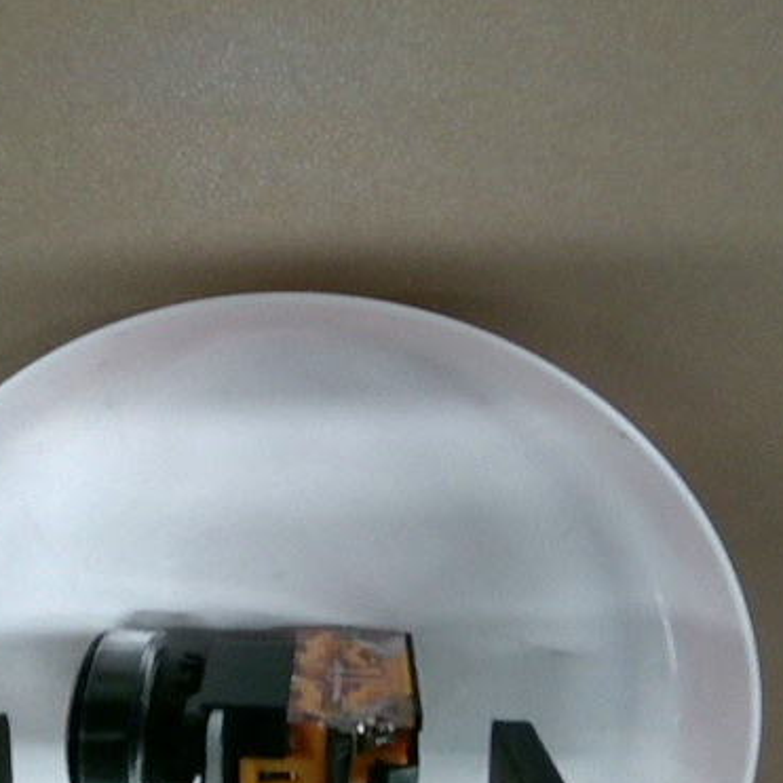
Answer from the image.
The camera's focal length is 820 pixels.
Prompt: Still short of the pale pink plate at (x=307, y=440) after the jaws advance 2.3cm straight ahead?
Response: nope

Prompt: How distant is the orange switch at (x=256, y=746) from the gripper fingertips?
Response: Close to 1.6cm.

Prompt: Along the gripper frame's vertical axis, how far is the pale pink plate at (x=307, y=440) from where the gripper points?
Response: The TCP, moving up or down in the end effector's frame to center on the pale pink plate at (x=307, y=440), needs to go 5.9cm up.

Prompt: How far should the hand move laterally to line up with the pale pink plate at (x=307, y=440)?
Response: Roughly 1.0cm right for the pale pink plate at (x=307, y=440).

